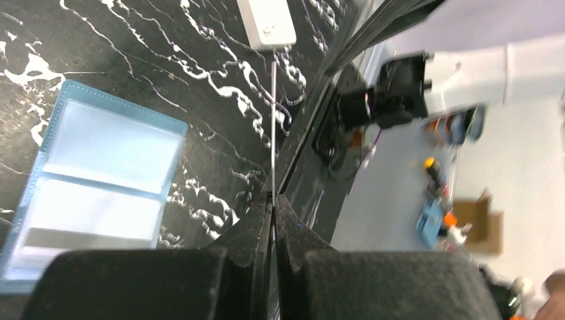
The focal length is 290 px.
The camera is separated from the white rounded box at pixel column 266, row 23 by 0.365 m.
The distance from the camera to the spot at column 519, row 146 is 2.155 m.
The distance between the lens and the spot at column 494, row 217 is 1.956 m.
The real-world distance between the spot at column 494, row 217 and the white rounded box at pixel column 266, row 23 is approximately 2.258 m.
